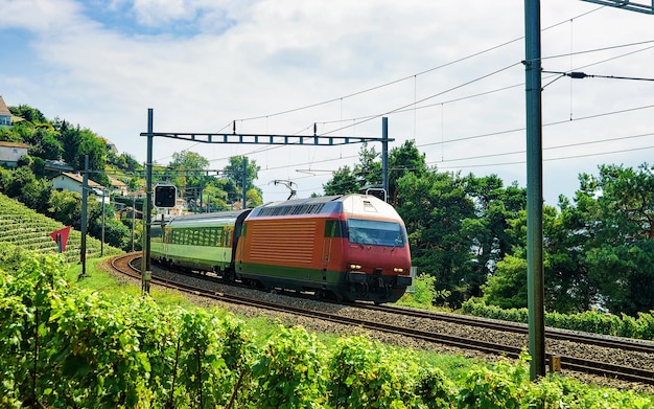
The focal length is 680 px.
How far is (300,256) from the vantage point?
23.3m

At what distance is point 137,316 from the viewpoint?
21.1ft

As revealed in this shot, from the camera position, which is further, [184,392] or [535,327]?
[535,327]

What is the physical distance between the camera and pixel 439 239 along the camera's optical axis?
53.8m

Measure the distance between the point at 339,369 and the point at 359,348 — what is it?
281mm

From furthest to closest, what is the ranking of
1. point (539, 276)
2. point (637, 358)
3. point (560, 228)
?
point (560, 228) → point (637, 358) → point (539, 276)

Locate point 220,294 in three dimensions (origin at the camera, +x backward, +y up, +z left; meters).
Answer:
(-25.77, -3.39, 4.00)

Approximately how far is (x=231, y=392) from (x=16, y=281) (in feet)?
8.10

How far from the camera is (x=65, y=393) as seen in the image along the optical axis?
6.40m

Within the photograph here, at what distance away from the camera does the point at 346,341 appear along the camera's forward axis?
646cm

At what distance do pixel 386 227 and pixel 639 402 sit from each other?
56.7 ft

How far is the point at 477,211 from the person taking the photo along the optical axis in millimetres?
54406

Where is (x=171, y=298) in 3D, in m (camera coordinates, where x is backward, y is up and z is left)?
(-24.61, -3.39, 5.59)

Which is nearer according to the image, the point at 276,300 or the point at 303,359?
the point at 303,359

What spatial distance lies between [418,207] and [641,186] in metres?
20.4

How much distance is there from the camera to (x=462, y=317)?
21156 mm

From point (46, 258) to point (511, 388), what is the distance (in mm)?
4705

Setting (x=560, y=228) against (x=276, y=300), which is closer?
(x=276, y=300)

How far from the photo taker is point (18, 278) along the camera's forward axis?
23.2 ft

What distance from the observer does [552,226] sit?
42031 mm

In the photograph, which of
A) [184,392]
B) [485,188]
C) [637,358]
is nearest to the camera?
[184,392]

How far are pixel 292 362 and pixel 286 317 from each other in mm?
13456

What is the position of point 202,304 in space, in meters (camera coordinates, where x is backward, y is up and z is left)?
(-23.36, -3.43, 4.27)
